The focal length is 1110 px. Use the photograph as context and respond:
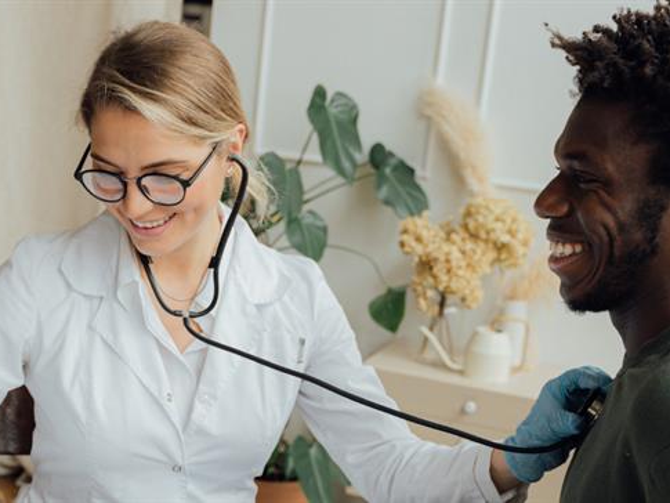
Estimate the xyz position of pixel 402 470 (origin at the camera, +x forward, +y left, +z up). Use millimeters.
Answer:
(1388, -85, -273)

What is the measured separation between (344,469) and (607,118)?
791 millimetres

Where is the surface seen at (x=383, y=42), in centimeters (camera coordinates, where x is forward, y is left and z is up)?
(263, -11, 49)

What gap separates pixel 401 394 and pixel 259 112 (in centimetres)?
81

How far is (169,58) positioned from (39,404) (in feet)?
1.58

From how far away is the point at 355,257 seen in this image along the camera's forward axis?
276 cm

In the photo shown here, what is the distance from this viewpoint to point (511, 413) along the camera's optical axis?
231 cm

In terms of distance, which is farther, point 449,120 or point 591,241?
point 449,120

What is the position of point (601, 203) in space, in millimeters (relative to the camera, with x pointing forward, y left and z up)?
(832, -201, 36)

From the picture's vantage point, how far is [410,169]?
2.54 m

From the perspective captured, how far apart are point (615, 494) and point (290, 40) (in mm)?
2080

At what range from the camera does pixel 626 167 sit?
815 millimetres

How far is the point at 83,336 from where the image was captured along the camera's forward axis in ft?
4.78

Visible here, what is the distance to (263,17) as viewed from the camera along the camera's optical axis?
2.73 metres

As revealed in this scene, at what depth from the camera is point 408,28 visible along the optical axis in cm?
261

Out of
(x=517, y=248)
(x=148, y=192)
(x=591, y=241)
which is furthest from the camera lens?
(x=517, y=248)

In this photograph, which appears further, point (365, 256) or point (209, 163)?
point (365, 256)

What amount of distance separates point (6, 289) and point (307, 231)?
116 centimetres

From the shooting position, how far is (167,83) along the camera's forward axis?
135 cm

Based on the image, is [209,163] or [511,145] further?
[511,145]

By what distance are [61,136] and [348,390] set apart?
1.58m

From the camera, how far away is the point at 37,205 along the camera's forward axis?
2848 mm

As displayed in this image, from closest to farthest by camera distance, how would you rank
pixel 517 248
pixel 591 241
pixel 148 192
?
pixel 591 241 < pixel 148 192 < pixel 517 248
